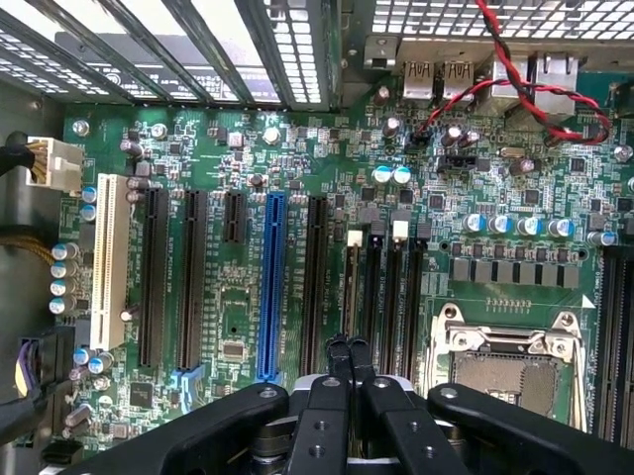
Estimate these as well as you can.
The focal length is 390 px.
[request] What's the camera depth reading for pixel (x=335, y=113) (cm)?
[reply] 19.3 cm
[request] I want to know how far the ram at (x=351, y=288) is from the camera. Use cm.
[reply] 18.7 cm
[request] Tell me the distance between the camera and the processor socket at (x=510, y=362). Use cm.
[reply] 18.8 cm
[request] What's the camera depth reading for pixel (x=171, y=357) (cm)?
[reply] 20.0 cm
